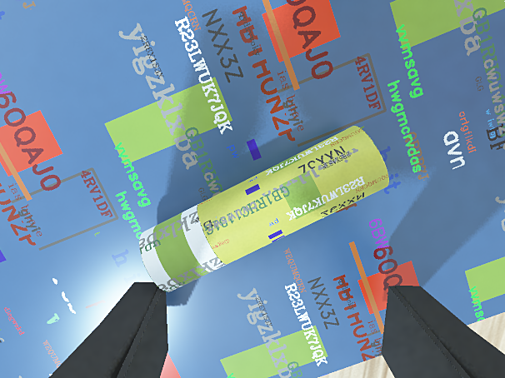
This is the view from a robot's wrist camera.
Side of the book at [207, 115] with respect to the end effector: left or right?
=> Left.
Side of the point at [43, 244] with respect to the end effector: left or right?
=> Left.
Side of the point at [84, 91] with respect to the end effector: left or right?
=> Left.
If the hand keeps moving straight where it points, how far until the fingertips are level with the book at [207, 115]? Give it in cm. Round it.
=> 1 centimetre.
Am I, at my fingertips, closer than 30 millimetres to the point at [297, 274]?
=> Yes.
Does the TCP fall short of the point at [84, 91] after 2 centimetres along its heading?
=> No.
